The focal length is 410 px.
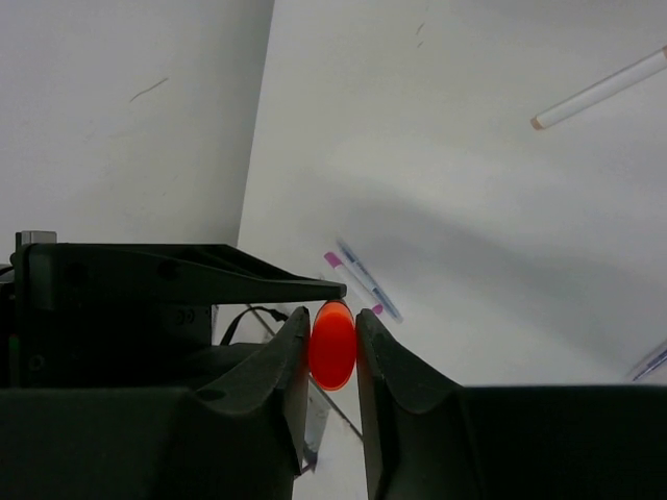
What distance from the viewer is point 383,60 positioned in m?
0.48

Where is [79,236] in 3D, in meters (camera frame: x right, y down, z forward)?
(-0.472, -0.033, 0.734)

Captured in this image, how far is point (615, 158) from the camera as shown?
29.4 centimetres

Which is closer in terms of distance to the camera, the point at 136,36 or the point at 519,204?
the point at 519,204

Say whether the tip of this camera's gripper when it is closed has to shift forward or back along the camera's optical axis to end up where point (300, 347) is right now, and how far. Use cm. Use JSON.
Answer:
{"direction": "back", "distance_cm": 2.6}

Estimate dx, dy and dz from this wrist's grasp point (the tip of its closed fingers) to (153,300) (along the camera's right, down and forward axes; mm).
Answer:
(-70, -4, 9)

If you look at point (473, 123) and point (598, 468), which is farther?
point (473, 123)

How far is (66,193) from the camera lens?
0.69 meters

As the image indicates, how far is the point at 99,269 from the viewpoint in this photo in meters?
0.14

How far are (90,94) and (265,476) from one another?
767mm

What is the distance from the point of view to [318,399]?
595 mm

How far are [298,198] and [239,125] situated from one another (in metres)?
0.29

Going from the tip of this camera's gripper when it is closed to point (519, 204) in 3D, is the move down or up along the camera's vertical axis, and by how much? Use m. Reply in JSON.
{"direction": "up", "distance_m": 0.065}

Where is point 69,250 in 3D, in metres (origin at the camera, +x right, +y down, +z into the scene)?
(-0.091, -0.002, 0.136)

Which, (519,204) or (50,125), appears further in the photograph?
(50,125)

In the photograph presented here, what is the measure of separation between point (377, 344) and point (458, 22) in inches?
15.45

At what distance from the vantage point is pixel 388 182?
0.48m

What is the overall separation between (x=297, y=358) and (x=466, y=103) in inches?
13.83

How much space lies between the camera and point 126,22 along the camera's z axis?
64.6 cm

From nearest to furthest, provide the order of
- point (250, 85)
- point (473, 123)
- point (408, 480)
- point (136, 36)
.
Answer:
point (408, 480) → point (473, 123) → point (136, 36) → point (250, 85)

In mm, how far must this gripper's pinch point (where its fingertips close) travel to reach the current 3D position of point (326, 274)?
430

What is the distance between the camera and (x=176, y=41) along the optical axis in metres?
0.70

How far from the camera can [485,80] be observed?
374 millimetres

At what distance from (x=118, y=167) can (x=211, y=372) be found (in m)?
0.68

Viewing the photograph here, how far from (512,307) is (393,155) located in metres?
0.21

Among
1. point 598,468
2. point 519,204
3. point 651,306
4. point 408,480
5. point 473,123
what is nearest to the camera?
point 598,468

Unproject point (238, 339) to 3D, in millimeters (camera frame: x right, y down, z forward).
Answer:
(-206, 168, 818)
